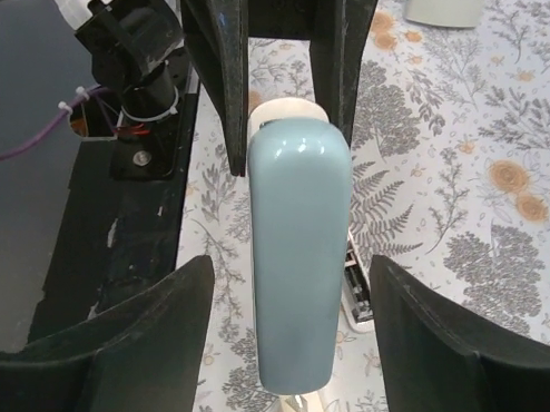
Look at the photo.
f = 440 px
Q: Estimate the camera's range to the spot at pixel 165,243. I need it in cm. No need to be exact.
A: Roughly 43 cm.
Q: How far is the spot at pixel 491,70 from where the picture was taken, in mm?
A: Roughly 521 mm.
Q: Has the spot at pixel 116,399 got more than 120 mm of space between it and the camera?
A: Nope.
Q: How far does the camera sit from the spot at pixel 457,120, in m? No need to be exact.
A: Roughly 0.48 m.
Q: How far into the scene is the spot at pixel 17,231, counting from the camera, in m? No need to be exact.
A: Roughly 0.45 m.
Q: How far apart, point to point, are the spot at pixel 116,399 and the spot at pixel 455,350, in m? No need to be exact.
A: Roughly 0.05 m.
